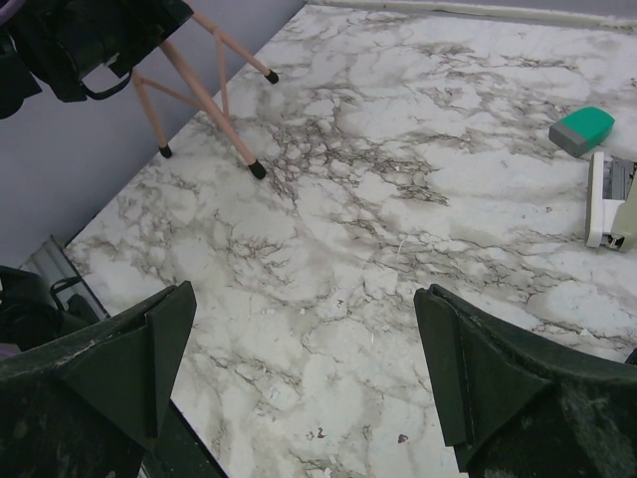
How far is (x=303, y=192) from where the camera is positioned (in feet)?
1.819

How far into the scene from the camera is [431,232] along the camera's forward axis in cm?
44.8

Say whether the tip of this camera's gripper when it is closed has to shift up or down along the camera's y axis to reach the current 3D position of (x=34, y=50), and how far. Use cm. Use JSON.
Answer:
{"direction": "up", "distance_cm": 19.1}

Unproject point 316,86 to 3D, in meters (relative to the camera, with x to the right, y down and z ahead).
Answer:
(-0.010, -0.270, 0.676)

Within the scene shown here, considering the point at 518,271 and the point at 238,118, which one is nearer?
the point at 518,271

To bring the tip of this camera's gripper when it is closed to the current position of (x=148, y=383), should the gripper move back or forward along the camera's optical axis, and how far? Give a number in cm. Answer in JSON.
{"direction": "back", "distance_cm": 3.8}

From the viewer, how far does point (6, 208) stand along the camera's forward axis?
2.186 feet

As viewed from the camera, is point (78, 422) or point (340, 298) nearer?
point (78, 422)

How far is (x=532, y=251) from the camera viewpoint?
0.394 meters

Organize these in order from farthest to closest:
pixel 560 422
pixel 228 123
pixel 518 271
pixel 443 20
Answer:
pixel 443 20
pixel 228 123
pixel 518 271
pixel 560 422

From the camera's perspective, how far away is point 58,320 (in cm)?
48.7

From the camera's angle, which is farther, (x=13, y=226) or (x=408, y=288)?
(x=13, y=226)

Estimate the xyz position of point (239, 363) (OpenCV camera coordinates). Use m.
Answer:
(-0.095, 0.141, 0.450)

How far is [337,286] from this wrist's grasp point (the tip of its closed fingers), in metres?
0.310

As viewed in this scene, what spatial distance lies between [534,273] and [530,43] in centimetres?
36.0

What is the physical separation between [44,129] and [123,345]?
731 mm

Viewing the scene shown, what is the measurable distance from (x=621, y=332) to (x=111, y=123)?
814mm

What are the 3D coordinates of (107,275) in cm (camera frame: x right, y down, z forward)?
(-34.2, 5.4, 62.0)

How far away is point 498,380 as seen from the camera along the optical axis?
82 millimetres

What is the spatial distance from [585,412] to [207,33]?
2.902ft

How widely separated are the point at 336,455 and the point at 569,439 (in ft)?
1.135

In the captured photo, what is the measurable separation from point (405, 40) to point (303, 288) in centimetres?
46.4

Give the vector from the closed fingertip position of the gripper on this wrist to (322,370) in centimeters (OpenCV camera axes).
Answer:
(0.7, 11.6, 26.1)

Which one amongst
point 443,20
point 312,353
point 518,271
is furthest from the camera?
point 443,20

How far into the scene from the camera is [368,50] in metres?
0.675

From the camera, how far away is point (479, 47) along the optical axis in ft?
1.896

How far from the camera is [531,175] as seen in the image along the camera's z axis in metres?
0.438
